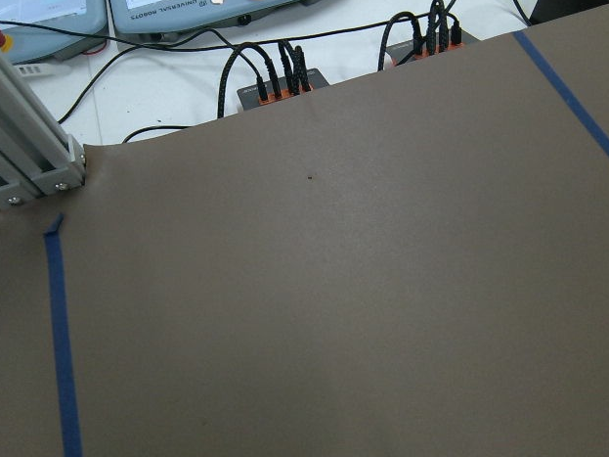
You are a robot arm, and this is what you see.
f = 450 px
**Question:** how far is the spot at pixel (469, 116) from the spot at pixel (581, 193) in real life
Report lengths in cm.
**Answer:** 9.7cm.

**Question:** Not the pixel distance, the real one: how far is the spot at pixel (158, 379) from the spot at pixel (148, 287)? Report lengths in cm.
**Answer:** 6.1cm.

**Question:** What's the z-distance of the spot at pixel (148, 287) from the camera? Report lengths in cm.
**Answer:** 30.0cm.

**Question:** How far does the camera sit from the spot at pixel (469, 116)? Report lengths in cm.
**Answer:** 35.2cm.

